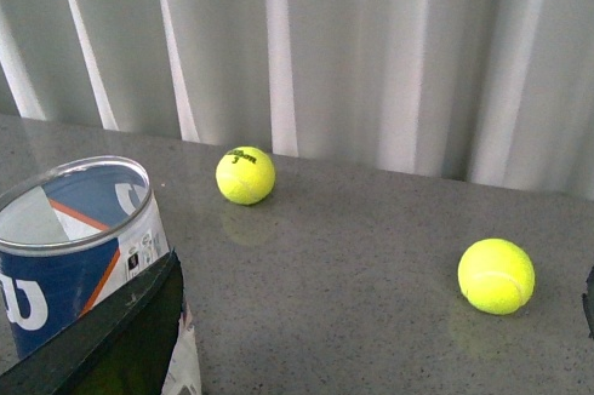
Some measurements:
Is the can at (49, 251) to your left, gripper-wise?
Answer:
Yes
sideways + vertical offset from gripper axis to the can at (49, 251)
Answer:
Left 13.5 cm; down 7.0 cm
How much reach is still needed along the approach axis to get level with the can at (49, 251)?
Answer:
8.6 cm
